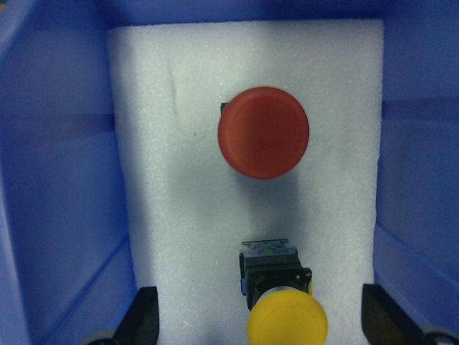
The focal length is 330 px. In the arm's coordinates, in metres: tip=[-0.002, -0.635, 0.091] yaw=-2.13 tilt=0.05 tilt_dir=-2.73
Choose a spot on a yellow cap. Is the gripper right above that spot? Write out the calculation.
Yellow cap: pixel (287, 318)
Going straight down, the gripper lands at: (254, 281)
Gap right in the image ≈ 0.013 m
Gap up in the image ≈ -0.007 m
Image right, in the arm's axes = (cos(yaw), sin(yaw)) = (cos(-2.13), sin(-2.13)) = (-0.531, -0.848)
Image up, in the arm's axes = (-sin(yaw), cos(yaw)) = (0.848, -0.531)
Move = gap right × image right + gap up × image up = 0.013 × (-0.531, -0.848) + (-0.007) × (0.848, -0.531) = (-0.013, -0.007) m
Goal = tip + move = (-0.002, -0.635) + (-0.013, -0.007) = (-0.015, -0.642) m
Distance to move = √((-0.013)² + (-0.007)²) = 0.015 m
Lined up (within 0.02 m)? 0.015 < 0.02, so yes
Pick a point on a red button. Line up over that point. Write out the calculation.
Red button: pixel (263, 127)
Going straight down, the gripper lands at: (254, 281)
Gap right in the image ≈ 0.002 m
Gap up in the image ≈ 0.078 m
Image right, in the arm's axes = (cos(yaw), sin(yaw)) = (cos(-2.13), sin(-2.13)) = (-0.531, -0.848)
Image up, in the arm's axes = (-sin(yaw), cos(yaw)) = (0.848, -0.531)
Move = gap right × image right + gap up × image up = 0.002 × (-0.531, -0.848) + 0.078 × (0.848, -0.531) = (0.065, -0.043) m
Goal = tip + move = (-0.002, -0.635) + (0.065, -0.043) = (0.063, -0.678) m
Distance to move = √(0.065² + (-0.043)²) = 0.078 m
Lined up to begin with (within 0.02 m)? 0.078 ≥ 0.02, so no
